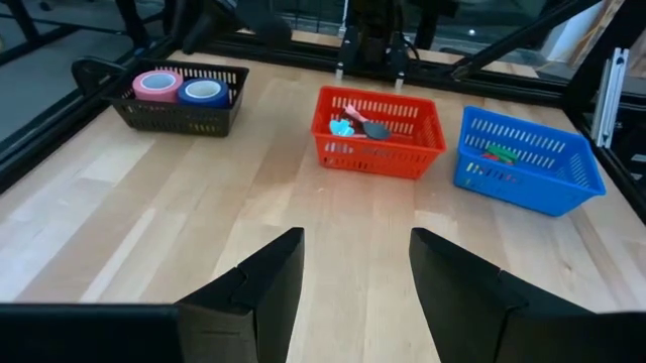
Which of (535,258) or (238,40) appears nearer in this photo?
(535,258)

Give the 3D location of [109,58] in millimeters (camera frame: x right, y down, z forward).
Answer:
(-1459, -848, 2178)

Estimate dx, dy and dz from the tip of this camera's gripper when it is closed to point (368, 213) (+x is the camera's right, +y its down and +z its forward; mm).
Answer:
(38, 13, 254)

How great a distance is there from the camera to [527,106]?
0.577m

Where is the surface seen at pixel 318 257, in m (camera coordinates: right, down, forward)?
(-0.007, 0.071, 0.317)

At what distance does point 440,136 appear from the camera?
383mm

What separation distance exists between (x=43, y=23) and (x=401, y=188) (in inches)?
130.39

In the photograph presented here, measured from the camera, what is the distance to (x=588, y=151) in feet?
1.293

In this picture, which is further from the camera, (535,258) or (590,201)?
(590,201)

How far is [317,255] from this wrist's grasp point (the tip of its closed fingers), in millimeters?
216

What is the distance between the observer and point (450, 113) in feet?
1.752

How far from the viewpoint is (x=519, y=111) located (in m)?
0.563

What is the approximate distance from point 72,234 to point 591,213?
57.7cm

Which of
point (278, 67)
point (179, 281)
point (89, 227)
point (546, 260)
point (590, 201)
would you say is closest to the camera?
point (179, 281)

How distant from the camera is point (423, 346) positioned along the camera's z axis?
267mm

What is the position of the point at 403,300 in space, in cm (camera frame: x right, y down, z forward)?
(7.0, 10.5, 29.4)

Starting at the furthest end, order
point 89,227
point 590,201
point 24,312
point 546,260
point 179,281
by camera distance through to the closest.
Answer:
point 590,201 → point 546,260 → point 89,227 → point 179,281 → point 24,312

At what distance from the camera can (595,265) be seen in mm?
342

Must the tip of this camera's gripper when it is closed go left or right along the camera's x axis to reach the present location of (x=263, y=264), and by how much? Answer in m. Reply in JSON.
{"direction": "left", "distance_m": 0.025}

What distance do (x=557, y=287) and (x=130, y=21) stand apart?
8.783 ft

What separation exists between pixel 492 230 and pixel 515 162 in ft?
0.449

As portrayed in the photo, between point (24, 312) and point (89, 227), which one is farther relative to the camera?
point (89, 227)

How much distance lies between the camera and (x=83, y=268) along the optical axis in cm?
28.5

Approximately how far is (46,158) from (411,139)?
455 millimetres

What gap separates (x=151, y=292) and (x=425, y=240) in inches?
10.44

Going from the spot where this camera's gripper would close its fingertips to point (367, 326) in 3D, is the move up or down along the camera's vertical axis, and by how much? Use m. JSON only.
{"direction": "down", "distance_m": 0.100}

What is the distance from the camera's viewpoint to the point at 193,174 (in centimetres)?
38.0
